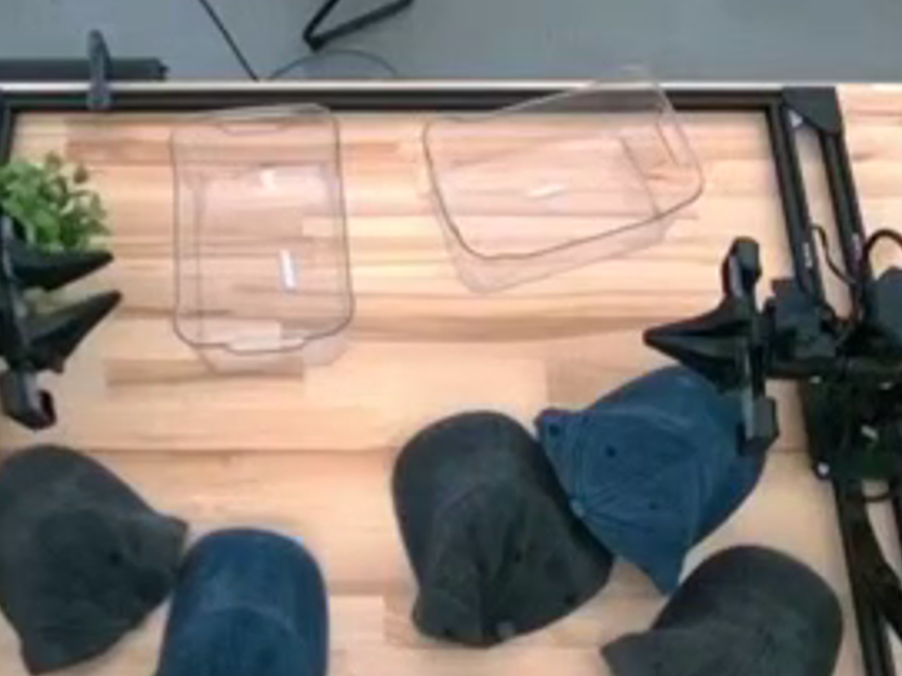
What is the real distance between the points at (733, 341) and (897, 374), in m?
0.135
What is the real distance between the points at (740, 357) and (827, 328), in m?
0.079
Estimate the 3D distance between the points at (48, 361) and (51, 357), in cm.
0.8
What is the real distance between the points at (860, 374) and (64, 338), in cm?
63.3
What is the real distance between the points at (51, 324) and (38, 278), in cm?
5.6
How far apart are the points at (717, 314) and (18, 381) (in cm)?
55.3
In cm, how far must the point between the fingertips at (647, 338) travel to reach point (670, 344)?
2.1
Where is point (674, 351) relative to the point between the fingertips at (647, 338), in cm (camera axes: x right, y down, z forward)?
2.0, 1.1, -0.7
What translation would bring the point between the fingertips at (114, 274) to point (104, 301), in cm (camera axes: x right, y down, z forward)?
-0.4, 2.0, -1.4
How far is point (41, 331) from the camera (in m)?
0.782
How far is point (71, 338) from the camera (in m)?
0.810
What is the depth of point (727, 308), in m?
0.875
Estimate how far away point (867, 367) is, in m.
0.855
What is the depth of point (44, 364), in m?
0.790
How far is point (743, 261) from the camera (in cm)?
89.0
